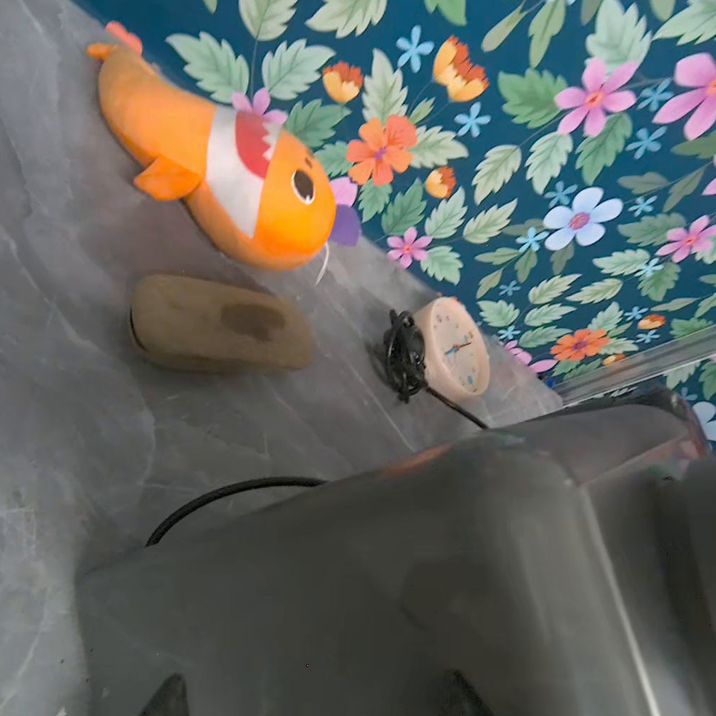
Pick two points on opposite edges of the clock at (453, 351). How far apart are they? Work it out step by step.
Physical size ~ 13.0 cm
Edges: (443, 297), (463, 399)
Size in the image = sqrt((463 - 443)**2 + (399 - 297)**2) = 104 px
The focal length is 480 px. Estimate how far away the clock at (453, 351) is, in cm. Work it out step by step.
Depth = focal length * physical size / size in the image = 480 * 13.0 / 104 = 60.0 cm
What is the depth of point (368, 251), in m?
0.595
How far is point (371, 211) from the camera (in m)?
0.600
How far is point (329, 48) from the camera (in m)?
0.445
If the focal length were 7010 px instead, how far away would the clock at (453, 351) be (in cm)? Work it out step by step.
Depth = focal length * physical size / size in the image = 7010 * 13.0 / 104 = 876.2 cm
